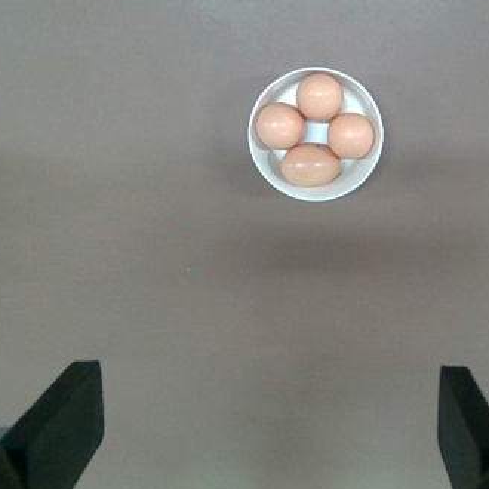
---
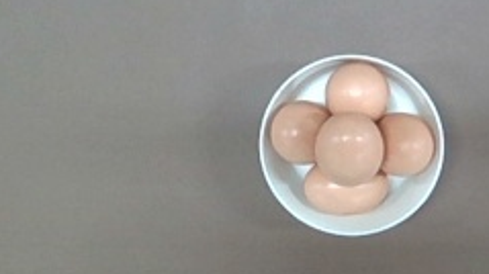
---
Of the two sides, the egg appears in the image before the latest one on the right.
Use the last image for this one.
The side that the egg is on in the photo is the right.
